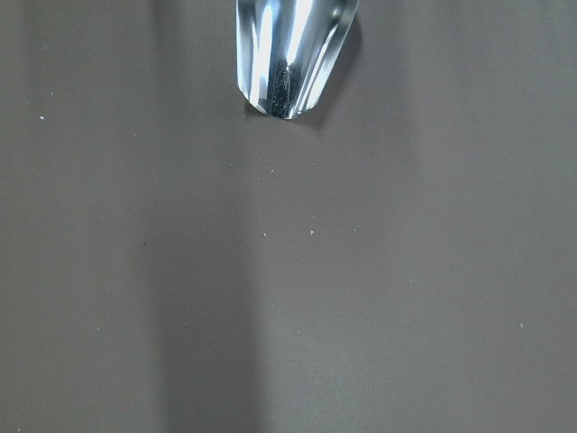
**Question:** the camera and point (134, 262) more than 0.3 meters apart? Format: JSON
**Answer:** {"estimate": true}

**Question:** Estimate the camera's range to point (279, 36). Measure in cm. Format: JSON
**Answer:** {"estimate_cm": 33.4}

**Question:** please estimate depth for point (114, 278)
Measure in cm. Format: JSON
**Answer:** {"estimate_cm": 36.6}

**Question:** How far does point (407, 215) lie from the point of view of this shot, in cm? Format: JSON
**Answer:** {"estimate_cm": 35.1}

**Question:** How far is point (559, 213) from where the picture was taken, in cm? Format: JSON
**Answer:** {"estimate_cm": 34.4}

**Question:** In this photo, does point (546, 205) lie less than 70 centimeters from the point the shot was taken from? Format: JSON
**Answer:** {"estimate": true}

